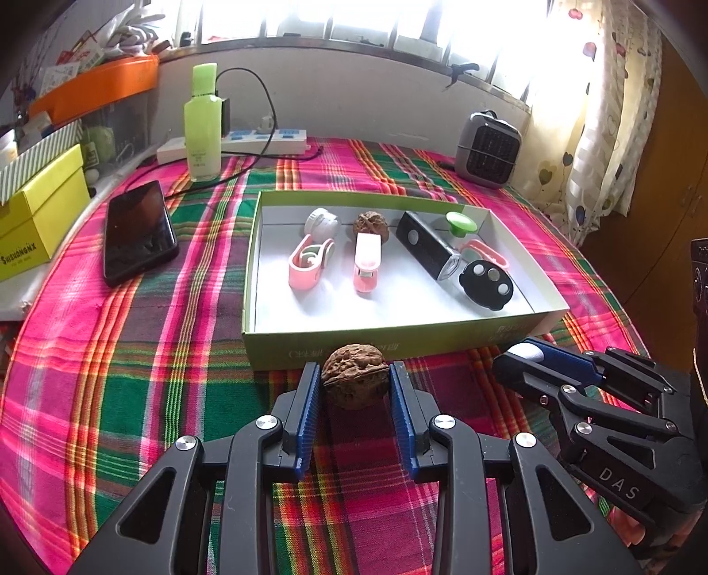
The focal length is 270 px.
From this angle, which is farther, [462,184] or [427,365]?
[462,184]

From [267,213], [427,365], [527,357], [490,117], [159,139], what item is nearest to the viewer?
[527,357]

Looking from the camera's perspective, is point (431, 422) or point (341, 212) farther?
point (341, 212)

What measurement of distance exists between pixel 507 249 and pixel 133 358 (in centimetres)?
33.3

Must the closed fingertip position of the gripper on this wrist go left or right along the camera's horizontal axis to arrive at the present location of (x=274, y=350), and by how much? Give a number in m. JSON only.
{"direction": "left", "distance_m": 0.038}

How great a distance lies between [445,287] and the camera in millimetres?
215

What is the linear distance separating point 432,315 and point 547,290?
117 millimetres

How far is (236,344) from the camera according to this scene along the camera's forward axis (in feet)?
0.496

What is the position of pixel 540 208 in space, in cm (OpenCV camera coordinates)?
(55.0, -27.1, 63.5)

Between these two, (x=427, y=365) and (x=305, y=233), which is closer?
(x=427, y=365)

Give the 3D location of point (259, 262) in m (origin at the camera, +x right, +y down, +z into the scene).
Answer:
(-0.072, -0.030, 0.198)

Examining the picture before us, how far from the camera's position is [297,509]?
9.8cm

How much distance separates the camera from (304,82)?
43.3 cm

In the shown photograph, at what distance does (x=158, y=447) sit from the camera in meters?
0.101

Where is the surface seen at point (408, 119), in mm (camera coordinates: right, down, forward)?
(128, -428, 533)

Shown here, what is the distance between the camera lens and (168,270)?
18.0cm

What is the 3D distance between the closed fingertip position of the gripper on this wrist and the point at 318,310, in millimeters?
60

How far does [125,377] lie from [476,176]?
54.2 cm

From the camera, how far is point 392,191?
0.316 metres

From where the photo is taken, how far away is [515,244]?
235 millimetres

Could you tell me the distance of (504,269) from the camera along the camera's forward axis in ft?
0.735

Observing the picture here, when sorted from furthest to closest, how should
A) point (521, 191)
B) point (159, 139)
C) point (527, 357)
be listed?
point (521, 191)
point (159, 139)
point (527, 357)

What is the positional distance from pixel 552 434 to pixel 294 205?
0.904 ft

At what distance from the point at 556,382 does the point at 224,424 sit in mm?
169

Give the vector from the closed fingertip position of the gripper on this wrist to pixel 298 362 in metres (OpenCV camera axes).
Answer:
(-0.029, -0.002, 0.009)

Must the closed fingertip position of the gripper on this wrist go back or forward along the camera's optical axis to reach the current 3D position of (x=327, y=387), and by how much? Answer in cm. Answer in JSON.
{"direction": "back", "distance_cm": 2.1}
